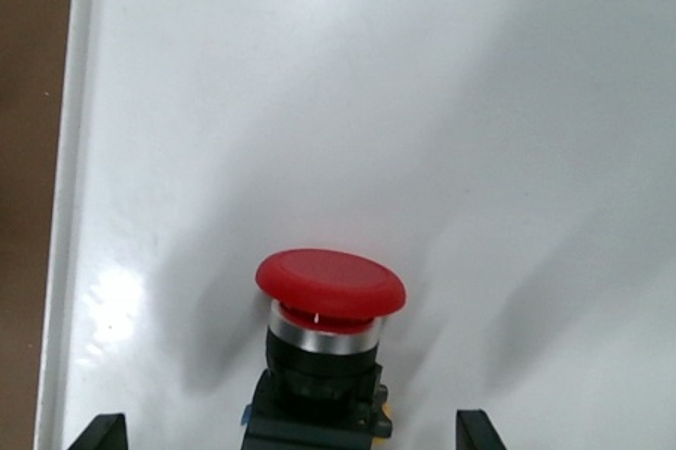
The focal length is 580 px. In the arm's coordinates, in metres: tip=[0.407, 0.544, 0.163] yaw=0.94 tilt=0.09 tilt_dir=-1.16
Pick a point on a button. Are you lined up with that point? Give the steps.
Button: at (314, 368)
Spot straight below the gripper: (301, 367)
Gap right in the image ≈ 0.005 m
Gap up in the image ≈ 0.000 m
Image right, in the arm's axes = (cos(yaw), sin(yaw)) = (cos(0.94), sin(0.94)) = (0.590, 0.808)
Image up, in the arm's axes = (-sin(yaw), cos(yaw)) = (-0.808, 0.590)
Move = gap right · image right + gap up · image up = 0.005 · (0.590, 0.808) + 0.000 · (-0.808, 0.590) = (0.003, 0.004) m
New position = tip + move = (0.407, 0.544) + (0.003, 0.004) = (0.410, 0.548) m
Length of the move = √(0.003² + 0.004²) = 0.005 m
Lined up (within 0.02 m)? 0.005 < 0.02, so yes
